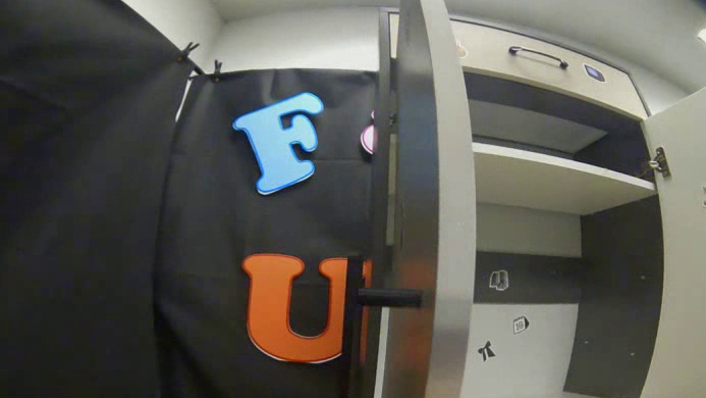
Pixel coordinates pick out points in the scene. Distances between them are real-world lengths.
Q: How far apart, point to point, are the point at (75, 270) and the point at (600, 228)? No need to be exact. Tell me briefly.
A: Approximately 99 cm.
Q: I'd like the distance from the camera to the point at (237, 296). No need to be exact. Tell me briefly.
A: Estimated at 70 cm.
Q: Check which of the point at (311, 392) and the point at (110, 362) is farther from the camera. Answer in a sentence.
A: I'd go with the point at (311, 392).
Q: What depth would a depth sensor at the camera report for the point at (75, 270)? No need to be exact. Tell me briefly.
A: Estimated at 40 cm.
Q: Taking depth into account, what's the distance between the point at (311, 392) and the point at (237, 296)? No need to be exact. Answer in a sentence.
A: It comes to 32 cm.
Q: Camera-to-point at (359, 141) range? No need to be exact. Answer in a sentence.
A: I'd estimate 85 cm.
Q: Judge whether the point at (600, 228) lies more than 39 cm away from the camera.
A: Yes.
